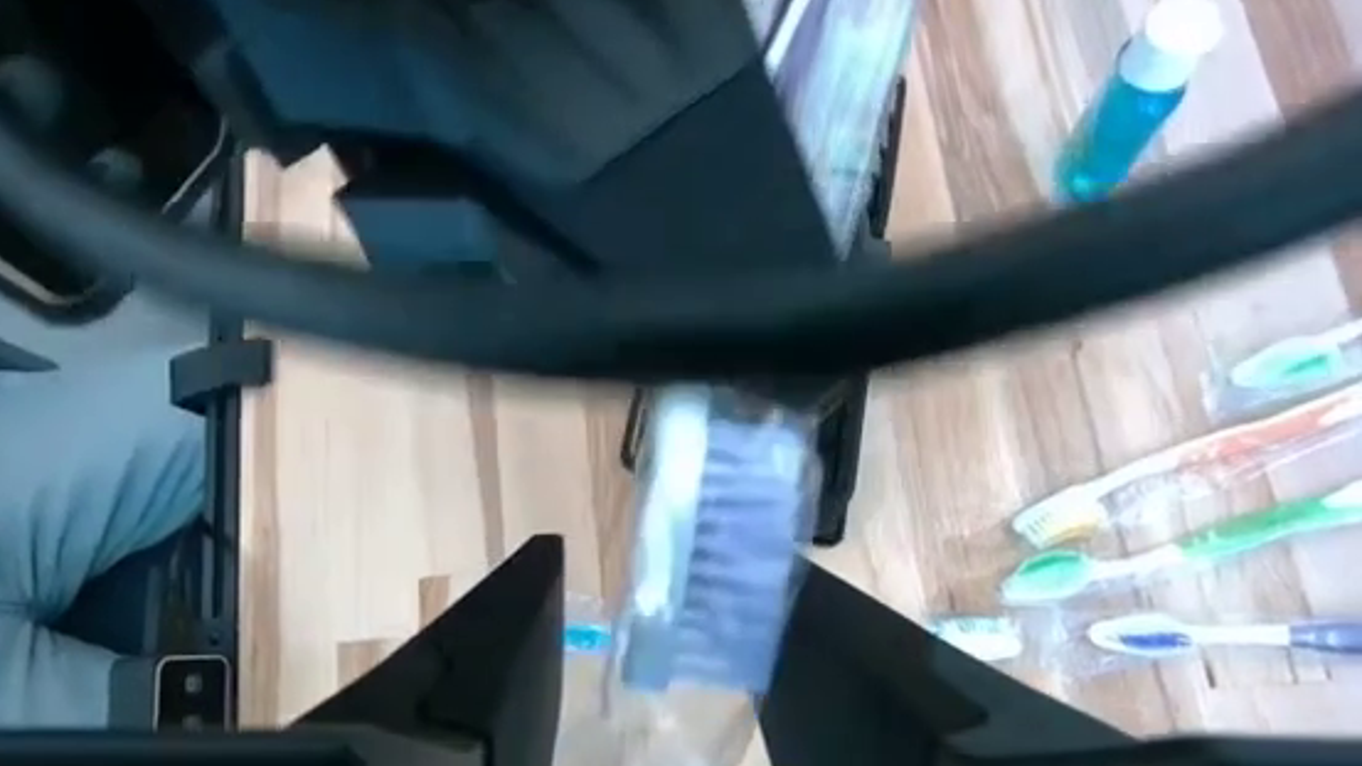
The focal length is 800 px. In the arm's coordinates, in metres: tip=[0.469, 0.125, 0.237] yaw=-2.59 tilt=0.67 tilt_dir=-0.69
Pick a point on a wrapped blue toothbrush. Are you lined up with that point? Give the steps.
Wrapped blue toothbrush: pixel (713, 540)
Going straight down, the gripper lands at: (652, 568)
Gap right in the image ≈ 0.009 m
Gap up in the image ≈ 0.001 m
Image right, in the arm's axes = (cos(yaw), sin(yaw)) = (cos(-2.59), sin(-2.59)) = (-0.852, -0.524)
Image up, in the arm's axes = (-sin(yaw), cos(yaw)) = (0.524, -0.852)
Move = gap right · image right + gap up · image up = 0.009 · (-0.852, -0.524) + 0.001 · (0.524, -0.852) = (-0.007, -0.006) m
Goal = tip + move = (0.469, 0.125) + (-0.007, -0.006) = (0.462, 0.119) m
Distance to move = √((-0.007)² + (-0.006)²) = 0.009 m
Lined up (within 0.02 m)? 0.009 < 0.02, so yes
